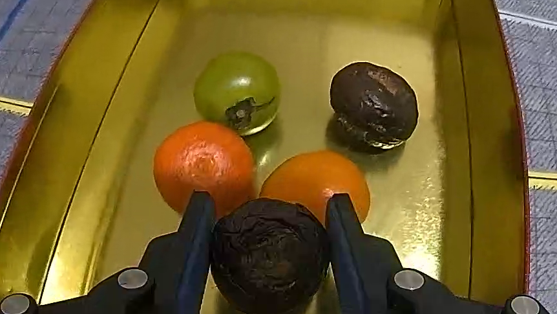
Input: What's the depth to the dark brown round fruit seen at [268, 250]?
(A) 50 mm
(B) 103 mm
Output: (B) 103 mm
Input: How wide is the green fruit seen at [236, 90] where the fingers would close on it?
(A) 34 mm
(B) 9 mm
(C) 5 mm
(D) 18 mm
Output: (A) 34 mm
